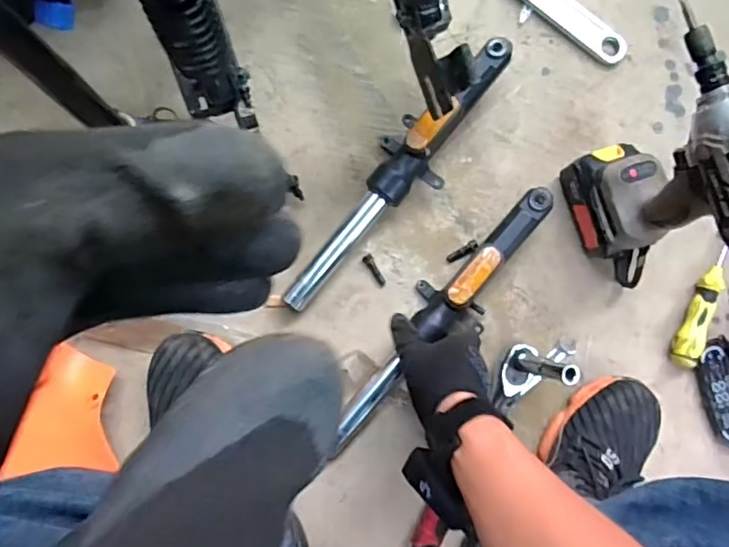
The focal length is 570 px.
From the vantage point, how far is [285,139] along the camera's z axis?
612 millimetres

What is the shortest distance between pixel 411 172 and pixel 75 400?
0.395 meters

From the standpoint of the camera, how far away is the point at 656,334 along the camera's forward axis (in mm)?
646

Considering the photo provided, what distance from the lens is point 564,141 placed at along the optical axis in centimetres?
64.1

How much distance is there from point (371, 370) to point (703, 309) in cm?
38.6

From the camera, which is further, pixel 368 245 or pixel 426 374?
pixel 368 245

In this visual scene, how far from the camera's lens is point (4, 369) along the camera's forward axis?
3.06 inches

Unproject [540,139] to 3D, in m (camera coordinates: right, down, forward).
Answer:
(0.202, -0.154, 0.644)

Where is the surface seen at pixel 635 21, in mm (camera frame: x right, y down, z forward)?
(325, -303, 667)

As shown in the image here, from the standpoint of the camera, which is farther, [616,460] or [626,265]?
[626,265]

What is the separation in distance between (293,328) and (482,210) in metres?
0.247

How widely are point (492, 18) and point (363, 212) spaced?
28.0 cm

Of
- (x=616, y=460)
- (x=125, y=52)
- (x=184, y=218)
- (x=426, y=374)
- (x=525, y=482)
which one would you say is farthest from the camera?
(x=125, y=52)

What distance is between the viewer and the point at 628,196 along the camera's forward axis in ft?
1.824

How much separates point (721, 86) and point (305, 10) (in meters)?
0.421

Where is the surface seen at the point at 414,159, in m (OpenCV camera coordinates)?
(0.052, -0.119, 0.589)

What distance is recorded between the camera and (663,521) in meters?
0.453

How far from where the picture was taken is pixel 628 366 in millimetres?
645

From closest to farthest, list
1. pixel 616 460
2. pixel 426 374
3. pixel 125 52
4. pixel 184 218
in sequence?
pixel 184 218, pixel 426 374, pixel 616 460, pixel 125 52

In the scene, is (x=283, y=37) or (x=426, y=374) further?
(x=283, y=37)

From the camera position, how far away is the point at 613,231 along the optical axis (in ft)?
1.877

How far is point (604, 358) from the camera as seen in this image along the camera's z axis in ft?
2.114

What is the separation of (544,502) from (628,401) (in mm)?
294
